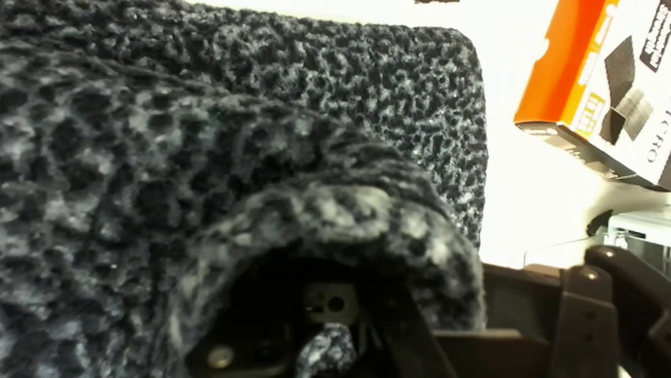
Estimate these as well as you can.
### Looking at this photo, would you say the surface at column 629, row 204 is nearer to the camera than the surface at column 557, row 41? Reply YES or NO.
NO

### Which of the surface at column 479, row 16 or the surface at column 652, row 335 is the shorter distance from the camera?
The surface at column 652, row 335

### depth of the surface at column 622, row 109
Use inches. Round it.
15 inches

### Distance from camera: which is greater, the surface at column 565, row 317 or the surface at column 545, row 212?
The surface at column 545, row 212

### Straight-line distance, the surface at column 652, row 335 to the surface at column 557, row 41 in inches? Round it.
14 inches

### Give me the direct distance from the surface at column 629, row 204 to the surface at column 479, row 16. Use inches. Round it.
11 inches

